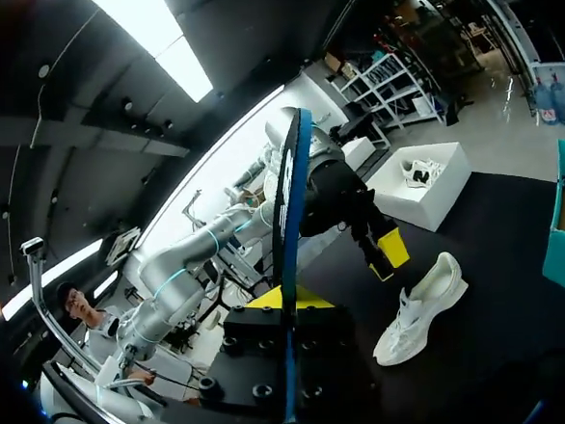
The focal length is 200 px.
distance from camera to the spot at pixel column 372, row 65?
It's roughly 2590 mm from the lens.

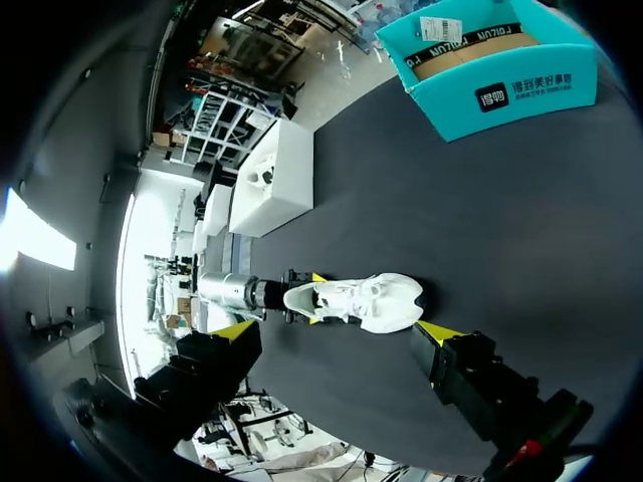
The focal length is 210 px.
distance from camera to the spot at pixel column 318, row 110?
It's roughly 2217 mm from the lens.

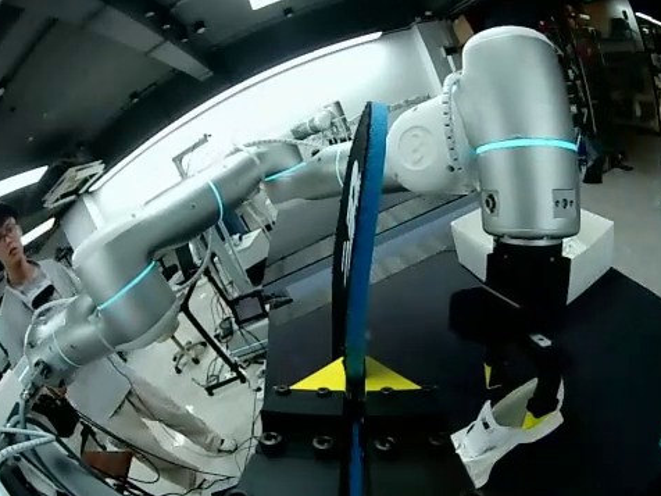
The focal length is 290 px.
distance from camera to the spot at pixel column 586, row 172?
It's roughly 2138 mm from the lens.

